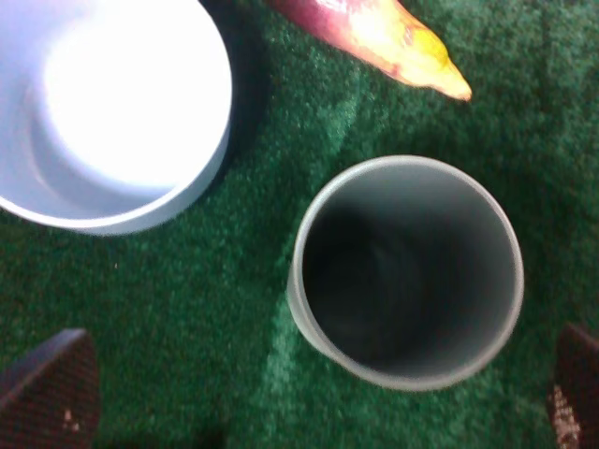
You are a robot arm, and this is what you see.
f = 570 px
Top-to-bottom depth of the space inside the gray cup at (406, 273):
9.9cm
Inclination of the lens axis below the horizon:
79°
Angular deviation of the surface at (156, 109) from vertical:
86°
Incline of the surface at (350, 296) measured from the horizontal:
2°
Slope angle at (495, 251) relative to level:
89°
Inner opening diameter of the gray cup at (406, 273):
6.5cm
